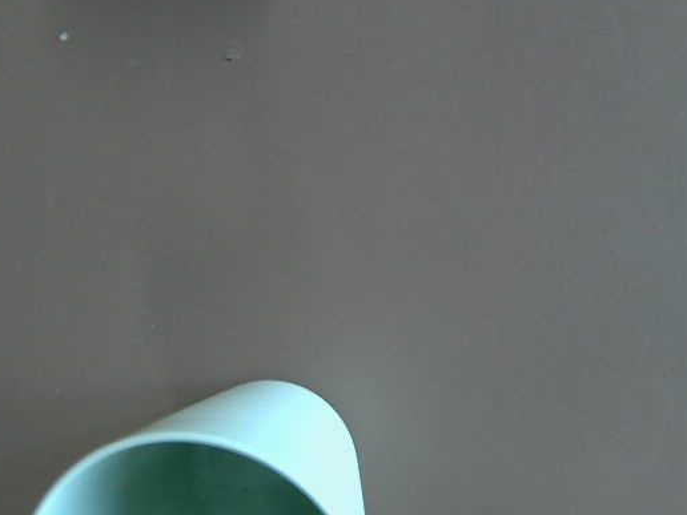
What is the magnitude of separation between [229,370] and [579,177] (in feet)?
0.431

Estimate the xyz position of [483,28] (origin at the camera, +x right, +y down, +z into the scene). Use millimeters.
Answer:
(45, -73, 195)

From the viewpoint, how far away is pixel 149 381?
0.213 metres

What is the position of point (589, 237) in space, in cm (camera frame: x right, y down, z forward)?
(7.8, -0.6, 19.6)

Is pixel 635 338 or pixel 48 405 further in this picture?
pixel 48 405

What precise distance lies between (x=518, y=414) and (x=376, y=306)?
0.191 feet

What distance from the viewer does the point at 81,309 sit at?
214 millimetres

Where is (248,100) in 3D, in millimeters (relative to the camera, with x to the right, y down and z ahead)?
(-32, -52, 204)

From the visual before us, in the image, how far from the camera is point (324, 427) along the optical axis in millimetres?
185

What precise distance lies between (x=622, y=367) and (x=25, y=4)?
0.233 meters

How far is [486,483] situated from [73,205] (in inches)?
6.61

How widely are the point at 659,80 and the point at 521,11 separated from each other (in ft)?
0.158

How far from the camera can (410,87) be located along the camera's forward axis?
0.198m

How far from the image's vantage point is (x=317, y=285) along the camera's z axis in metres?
0.205

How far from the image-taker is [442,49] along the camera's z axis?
197mm

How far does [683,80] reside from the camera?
19.0cm

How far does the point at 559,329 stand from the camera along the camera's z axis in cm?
19.9

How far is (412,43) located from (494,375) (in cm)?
11.1

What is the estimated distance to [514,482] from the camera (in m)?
0.203
